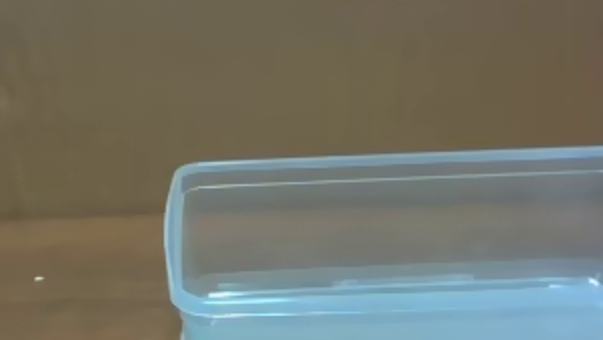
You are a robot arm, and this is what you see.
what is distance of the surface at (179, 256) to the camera around 314 millimeters
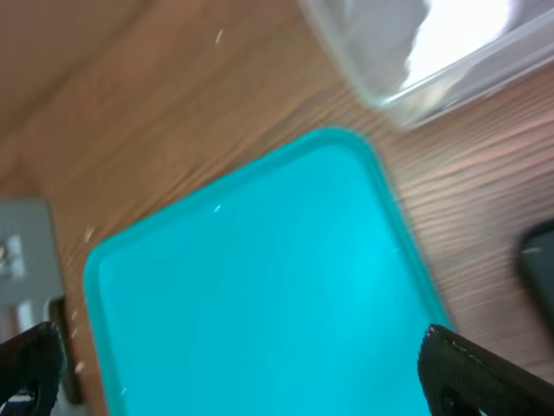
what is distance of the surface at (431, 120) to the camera around 341 millimeters
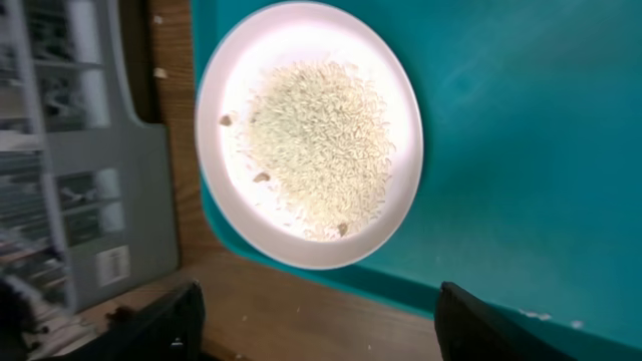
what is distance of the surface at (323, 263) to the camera around 241 millimeters
